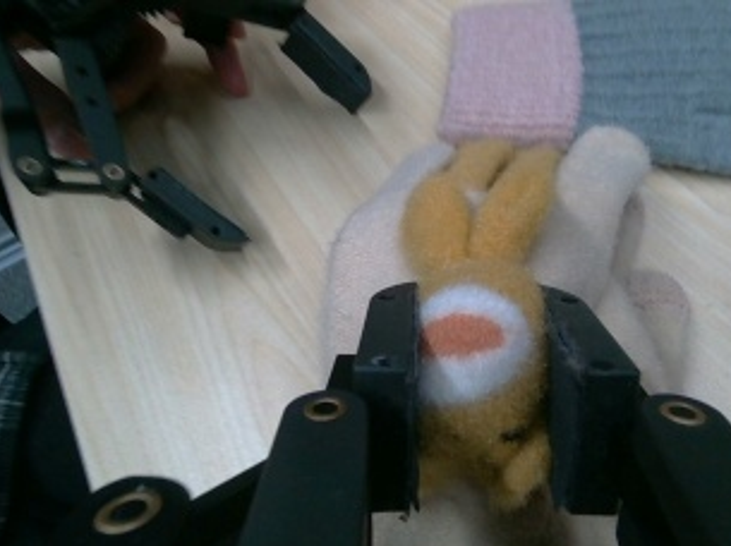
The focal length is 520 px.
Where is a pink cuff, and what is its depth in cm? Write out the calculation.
Location: (511, 101)
Edge pixels: (451, 69), (578, 74)
Span in pixels = √((578 - 451)² + (74 - 69)²) = 127 px
Real span ≈ 5.0 cm
Depth = focal length × real span / span in pixels = 520 × 5.0 / 127 = 20.5 cm
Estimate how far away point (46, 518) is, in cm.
23.3
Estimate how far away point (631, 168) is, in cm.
16.3
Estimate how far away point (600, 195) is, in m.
0.15
